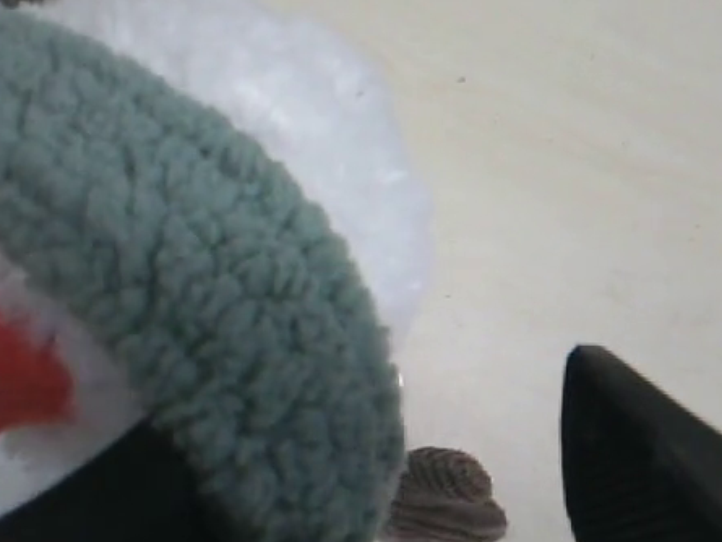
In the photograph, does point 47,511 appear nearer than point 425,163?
Yes

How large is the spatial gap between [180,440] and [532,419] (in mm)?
303

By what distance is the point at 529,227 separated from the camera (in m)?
0.377

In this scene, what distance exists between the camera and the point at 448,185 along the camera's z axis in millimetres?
363

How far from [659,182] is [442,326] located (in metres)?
0.145

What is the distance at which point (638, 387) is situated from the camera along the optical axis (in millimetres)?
103

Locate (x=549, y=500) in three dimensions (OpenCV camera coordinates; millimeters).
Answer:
(86, 105, 373)

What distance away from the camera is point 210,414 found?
0.089 metres

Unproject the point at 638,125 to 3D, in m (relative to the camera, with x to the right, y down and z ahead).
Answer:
(0.141, -0.074, 0.403)

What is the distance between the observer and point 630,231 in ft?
1.305

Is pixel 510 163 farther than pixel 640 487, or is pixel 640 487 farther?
pixel 510 163

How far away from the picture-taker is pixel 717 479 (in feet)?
0.260

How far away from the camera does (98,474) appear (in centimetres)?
8.5

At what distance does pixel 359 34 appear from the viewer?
35.0 centimetres

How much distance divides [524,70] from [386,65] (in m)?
0.073

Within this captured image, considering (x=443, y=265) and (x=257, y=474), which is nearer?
(x=257, y=474)

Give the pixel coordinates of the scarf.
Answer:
(201, 275)

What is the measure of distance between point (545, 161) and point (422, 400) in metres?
0.129
